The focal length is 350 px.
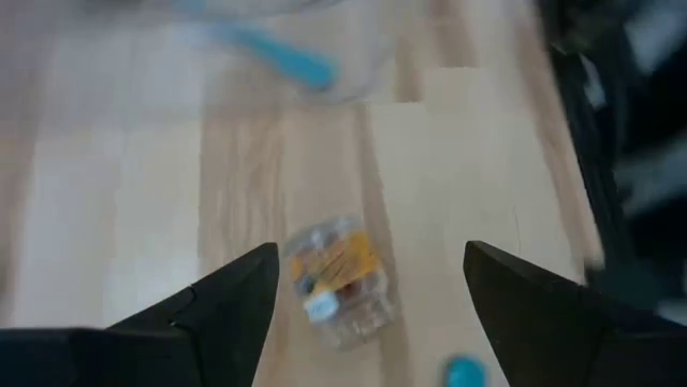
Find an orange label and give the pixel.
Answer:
[342, 282]

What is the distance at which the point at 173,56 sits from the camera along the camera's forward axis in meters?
0.213

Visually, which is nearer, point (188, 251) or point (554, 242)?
point (188, 251)

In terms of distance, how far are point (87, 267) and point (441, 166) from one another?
0.201 m

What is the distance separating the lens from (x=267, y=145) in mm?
203

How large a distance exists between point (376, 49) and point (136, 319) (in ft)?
0.708

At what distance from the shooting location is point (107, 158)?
0.191m

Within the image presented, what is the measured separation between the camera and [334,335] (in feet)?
0.584

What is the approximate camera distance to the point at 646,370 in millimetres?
51

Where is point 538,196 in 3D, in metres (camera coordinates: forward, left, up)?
(0.213, -0.119, 0.000)

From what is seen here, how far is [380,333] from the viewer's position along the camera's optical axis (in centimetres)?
18.1

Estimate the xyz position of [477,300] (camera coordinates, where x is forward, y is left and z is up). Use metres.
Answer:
(0.099, -0.038, -0.030)

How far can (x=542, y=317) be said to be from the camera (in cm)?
7.2

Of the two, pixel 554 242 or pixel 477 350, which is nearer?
pixel 477 350

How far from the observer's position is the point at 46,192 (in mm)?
182

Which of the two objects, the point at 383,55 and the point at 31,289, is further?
the point at 383,55

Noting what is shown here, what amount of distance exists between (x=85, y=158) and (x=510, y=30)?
0.286 m

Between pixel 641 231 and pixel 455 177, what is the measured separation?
11.9 centimetres
